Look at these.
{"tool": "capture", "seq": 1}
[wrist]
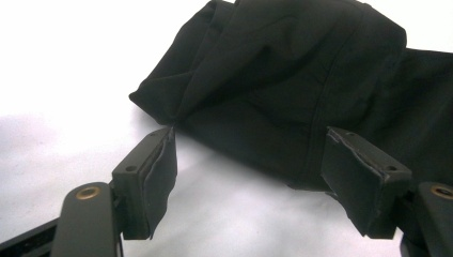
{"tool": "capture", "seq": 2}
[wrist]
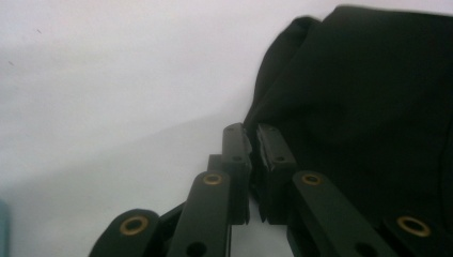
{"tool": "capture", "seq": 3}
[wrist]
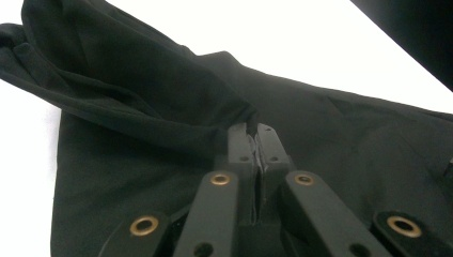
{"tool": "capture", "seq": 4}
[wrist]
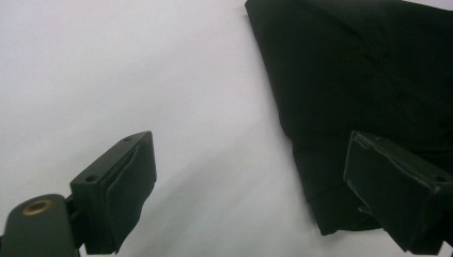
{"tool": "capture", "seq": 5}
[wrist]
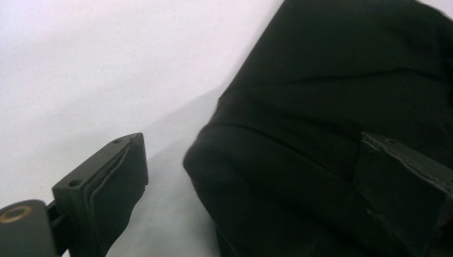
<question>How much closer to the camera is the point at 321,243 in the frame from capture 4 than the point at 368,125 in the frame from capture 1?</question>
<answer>1.0 inches.</answer>
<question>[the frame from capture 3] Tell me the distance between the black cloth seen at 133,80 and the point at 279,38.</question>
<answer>7.4 inches.</answer>
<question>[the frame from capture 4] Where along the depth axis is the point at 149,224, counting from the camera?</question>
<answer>4.8 inches.</answer>
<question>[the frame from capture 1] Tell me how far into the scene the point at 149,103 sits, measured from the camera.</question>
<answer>5.2 inches.</answer>
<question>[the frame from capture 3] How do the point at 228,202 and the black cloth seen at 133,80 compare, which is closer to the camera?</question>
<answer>The point at 228,202.</answer>
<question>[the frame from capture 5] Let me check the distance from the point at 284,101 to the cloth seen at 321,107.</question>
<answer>1.0 inches.</answer>
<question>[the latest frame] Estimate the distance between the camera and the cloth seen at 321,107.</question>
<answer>5.3 inches.</answer>
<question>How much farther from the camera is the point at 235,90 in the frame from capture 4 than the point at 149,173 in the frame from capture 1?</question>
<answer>3.9 inches.</answer>
